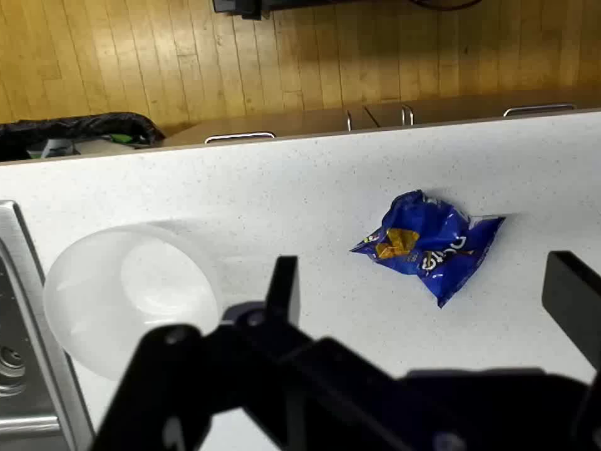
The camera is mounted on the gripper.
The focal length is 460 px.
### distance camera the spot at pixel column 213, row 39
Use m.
1.353 m.

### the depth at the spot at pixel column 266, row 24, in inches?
52.4 in.

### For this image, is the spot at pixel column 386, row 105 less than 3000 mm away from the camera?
Yes.

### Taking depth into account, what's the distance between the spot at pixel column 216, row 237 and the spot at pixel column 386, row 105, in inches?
34.4 in.

